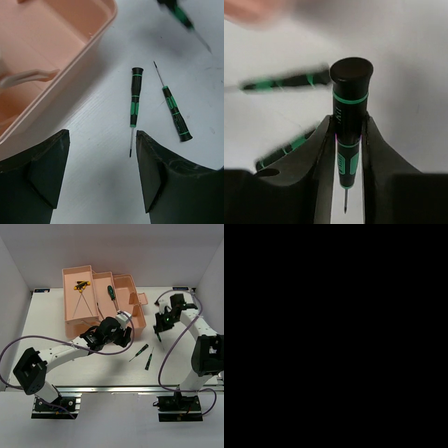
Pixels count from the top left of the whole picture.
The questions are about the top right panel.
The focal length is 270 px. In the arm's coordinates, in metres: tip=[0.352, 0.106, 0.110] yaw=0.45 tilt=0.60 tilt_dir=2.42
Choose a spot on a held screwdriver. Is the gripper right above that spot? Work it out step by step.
Held screwdriver: at (350, 115)
Going straight down, the gripper lands at: (383, 75)
Error right in the image: about 0.006 m (as if seen from straight overhead; perspective puts the point's pixel left of the landing spot)
Error up in the image: about 0.013 m (as if seen from straight overhead; perspective puts the point's pixel below the landing spot)
Image right, in the arm's axes = (cos(yaw), sin(yaw)) = (cos(0.45), sin(0.45)) = (0.900, 0.435)
Image up, in the arm's axes = (-sin(yaw), cos(yaw)) = (-0.435, 0.900)
Move = error right * image right + error up * image up = 0.006 * (0.900, 0.435) + 0.013 * (-0.435, 0.900) = (0.000, 0.014) m
Goal = tip + move = (0.352, 0.106) + (0.000, 0.014) = (0.352, 0.120) m
Length of the move = sqrt(0.000^2 + 0.014^2) = 0.014 m
Lined up (within 0.02 m)? 0.014 < 0.02, so yes
